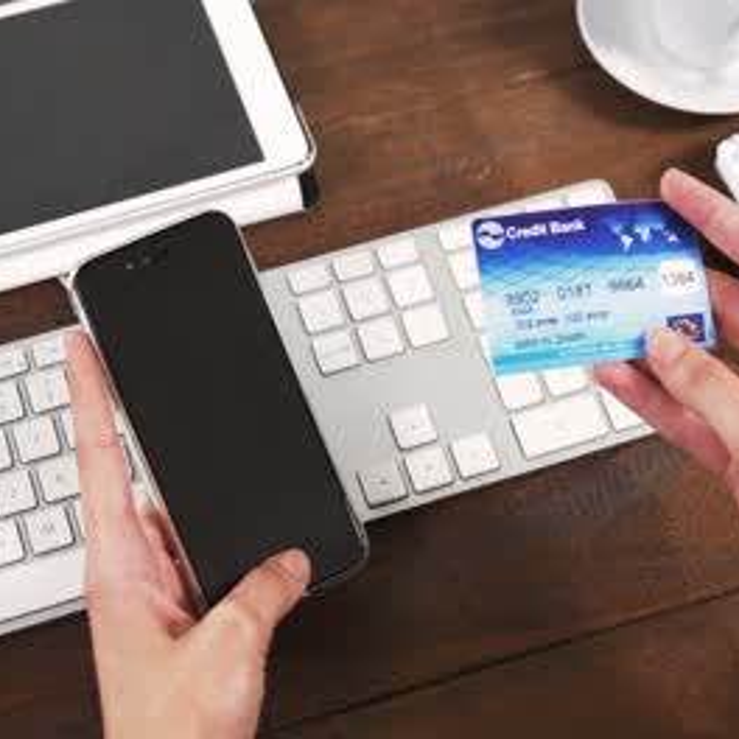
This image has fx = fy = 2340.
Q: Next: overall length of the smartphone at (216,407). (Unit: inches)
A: 5.6
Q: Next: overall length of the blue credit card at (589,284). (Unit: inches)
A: 3.2
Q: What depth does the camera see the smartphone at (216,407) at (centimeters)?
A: 85.9
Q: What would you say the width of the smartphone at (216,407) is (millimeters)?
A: 63
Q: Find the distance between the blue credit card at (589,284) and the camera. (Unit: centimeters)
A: 84.5
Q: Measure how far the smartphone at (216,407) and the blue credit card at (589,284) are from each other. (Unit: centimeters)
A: 14.3
